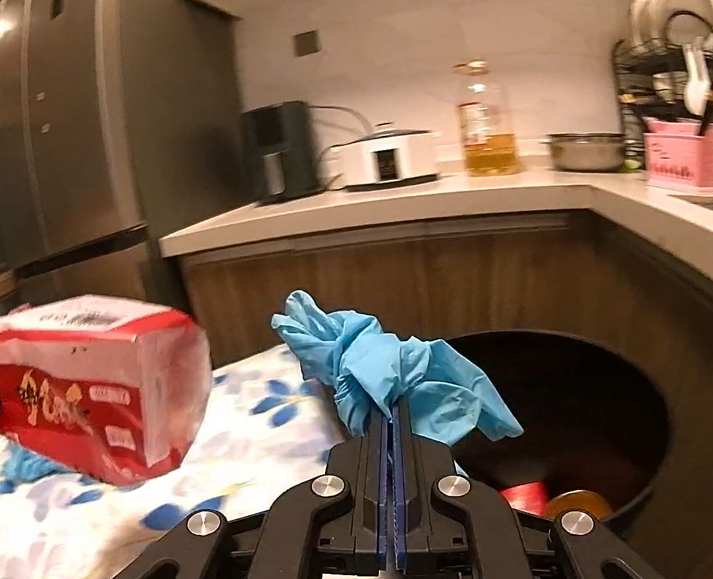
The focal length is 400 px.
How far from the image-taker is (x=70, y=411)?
148 millimetres

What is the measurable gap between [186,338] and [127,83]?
2.978 ft

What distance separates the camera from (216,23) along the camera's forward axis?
1.081 meters

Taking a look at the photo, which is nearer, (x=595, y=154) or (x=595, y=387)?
(x=595, y=387)

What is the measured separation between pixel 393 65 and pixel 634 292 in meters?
1.025

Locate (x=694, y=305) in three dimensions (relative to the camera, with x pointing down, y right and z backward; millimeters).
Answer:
(12, 395, -339)

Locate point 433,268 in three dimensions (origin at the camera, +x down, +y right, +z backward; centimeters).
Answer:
(-4.3, 15.7, -79.8)

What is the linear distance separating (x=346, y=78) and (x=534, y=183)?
790mm

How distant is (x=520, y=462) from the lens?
0.347 meters

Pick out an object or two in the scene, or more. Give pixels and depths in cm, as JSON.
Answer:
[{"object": "cooker", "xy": [387, 155], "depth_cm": 95.7}, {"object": "curved kitchen counter", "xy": [524, 191], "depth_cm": 68.6}, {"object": "bunched blue glove", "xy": [394, 373], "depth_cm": 11.9}, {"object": "open black trash bin", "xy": [647, 418], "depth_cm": 21.7}, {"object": "steel fridge", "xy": [82, 126], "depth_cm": 71.3}, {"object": "dish rack", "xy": [680, 67], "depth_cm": 61.8}]

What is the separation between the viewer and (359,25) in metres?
1.125

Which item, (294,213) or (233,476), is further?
(294,213)

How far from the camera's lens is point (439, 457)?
88 mm

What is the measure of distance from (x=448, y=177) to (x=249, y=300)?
0.609m

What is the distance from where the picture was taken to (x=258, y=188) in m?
1.117

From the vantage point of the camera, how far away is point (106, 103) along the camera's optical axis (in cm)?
69.7

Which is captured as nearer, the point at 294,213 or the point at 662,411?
the point at 662,411

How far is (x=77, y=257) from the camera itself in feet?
2.780
